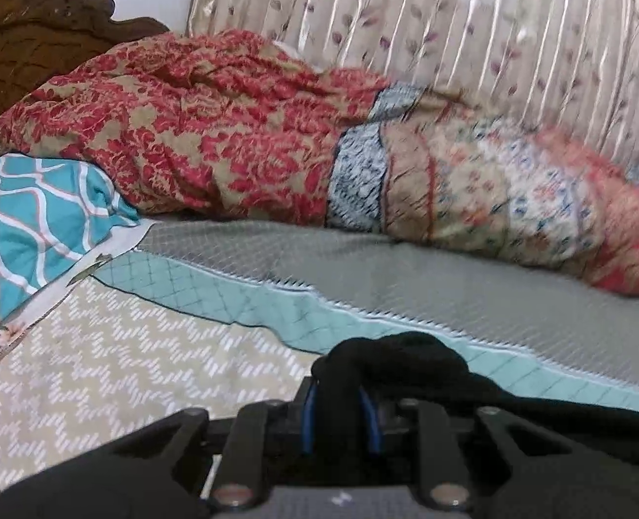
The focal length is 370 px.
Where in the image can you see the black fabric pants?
(565, 422)

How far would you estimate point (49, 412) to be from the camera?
0.773 feet

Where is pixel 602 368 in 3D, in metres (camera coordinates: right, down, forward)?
(0.345, 0.124, 0.334)

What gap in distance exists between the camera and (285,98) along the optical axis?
773 millimetres

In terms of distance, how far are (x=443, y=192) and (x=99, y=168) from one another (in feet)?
1.80

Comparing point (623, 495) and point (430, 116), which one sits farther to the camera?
point (430, 116)

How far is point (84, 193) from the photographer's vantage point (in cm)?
47.8

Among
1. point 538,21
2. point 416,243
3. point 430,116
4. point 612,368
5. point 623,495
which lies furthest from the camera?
point 538,21

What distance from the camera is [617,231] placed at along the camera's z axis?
1.464ft

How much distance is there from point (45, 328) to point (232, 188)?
1.084 ft

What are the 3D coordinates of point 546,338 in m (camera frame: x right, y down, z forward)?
(0.276, 0.090, 0.378)

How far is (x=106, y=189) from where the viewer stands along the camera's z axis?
0.51 metres

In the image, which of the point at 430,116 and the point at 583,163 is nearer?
the point at 583,163

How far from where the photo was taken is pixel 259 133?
0.58 metres

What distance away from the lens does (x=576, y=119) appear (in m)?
0.93

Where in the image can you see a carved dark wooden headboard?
(2,44)

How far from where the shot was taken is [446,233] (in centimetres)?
51.0

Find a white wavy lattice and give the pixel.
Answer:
(2, 228)

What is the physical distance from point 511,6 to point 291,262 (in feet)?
3.48

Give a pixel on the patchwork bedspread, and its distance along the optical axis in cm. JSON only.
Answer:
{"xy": [134, 369], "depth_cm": 29.6}

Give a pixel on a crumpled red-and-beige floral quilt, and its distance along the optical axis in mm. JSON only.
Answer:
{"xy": [242, 134], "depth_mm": 576}

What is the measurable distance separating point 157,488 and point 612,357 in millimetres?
512
